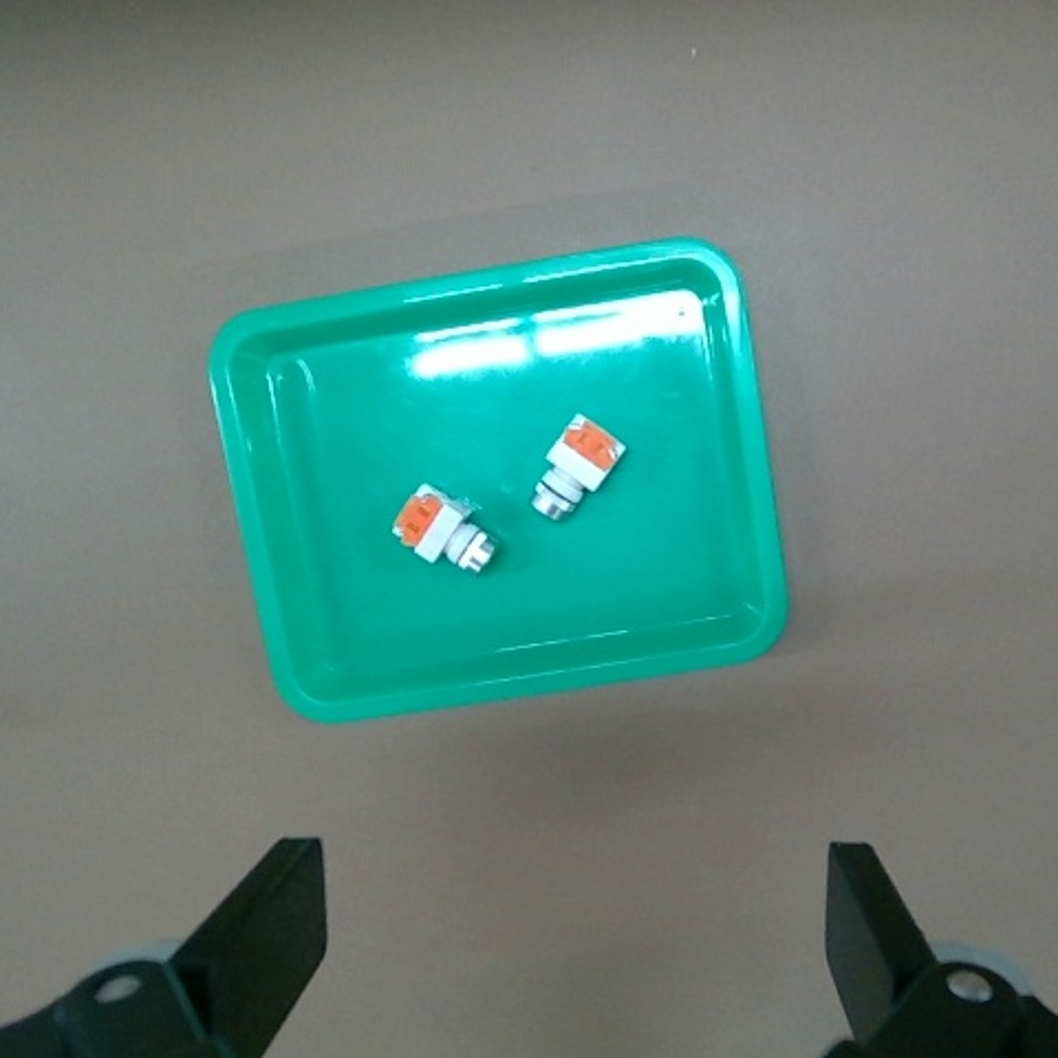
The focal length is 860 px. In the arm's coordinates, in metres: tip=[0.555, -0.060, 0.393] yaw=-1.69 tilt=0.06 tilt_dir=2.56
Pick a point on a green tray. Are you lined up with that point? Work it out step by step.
Green tray: at (353, 397)
Going straight down, the gripper lands at: (633, 548)
Error right in the picture ~ -0.179 m
Error up in the picture ~ 0.100 m
Picture right, in the arm's axes = (cos(yaw), sin(yaw)) = (cos(-1.69), sin(-1.69)) = (-0.119, -0.993)
Picture up, in the arm's axes = (-sin(yaw), cos(yaw)) = (0.993, -0.119)
Move = error right * picture right + error up * picture up = -0.179 * (-0.119, -0.993) + 0.100 * (0.993, -0.119) = (0.121, 0.166) m
New position = tip + move = (0.555, -0.060) + (0.121, 0.166) = (0.676, 0.106) m
Length of the move = sqrt(0.121**2 + 0.166**2) = 0.205 m
Lined up (within 0.02 m)? 0.205 >= 0.02, so no
